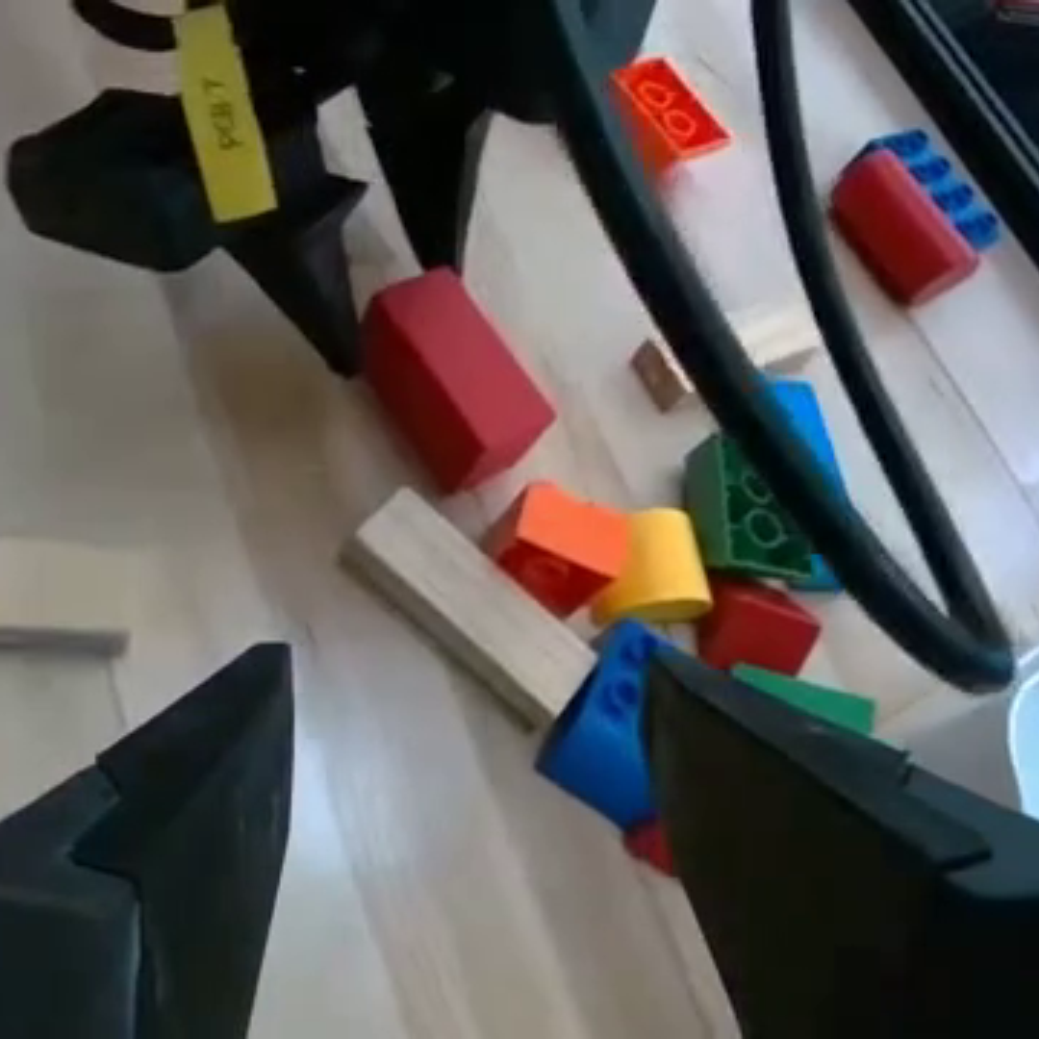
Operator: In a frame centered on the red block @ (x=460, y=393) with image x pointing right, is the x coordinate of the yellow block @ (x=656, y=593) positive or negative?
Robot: positive
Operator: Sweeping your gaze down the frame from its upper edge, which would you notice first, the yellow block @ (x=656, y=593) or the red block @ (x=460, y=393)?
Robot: the red block
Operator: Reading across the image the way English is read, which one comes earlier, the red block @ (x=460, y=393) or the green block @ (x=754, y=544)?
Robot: the red block
